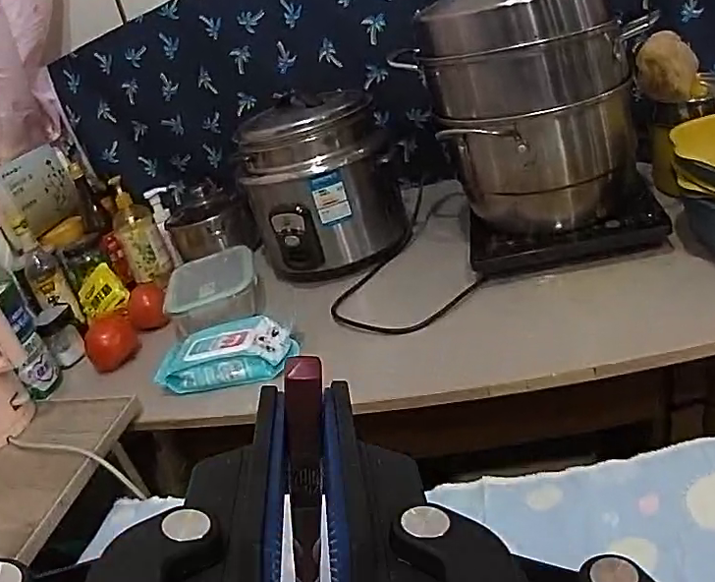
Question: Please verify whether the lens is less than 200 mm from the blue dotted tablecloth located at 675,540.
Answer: Nope.

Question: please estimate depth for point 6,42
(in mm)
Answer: Approximately 983 mm.

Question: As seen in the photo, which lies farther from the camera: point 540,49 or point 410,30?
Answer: Point 410,30.

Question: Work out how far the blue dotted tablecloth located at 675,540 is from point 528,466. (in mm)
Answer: Approximately 388 mm.

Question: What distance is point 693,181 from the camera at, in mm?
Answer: Approximately 639 mm.

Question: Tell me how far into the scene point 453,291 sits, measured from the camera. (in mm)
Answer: Approximately 819 mm.

